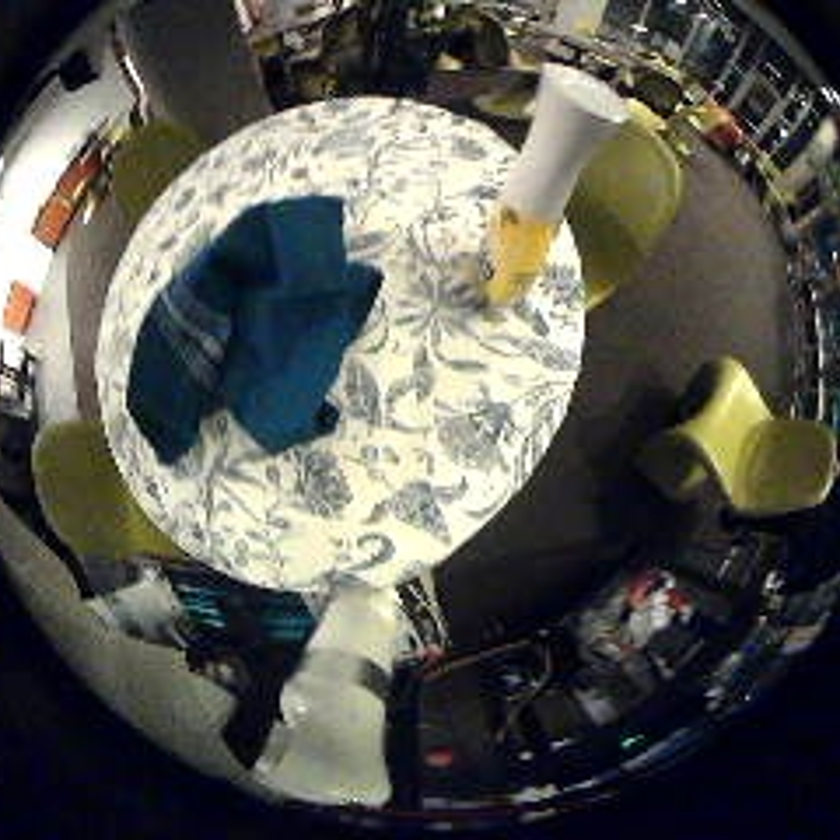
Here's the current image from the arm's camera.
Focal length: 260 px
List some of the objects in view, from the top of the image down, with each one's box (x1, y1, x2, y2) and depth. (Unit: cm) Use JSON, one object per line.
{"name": "yellow chair", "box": [567, 108, 682, 312], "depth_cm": 48.7}
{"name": "blue cloth", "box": [126, 196, 382, 462], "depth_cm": 22.9}

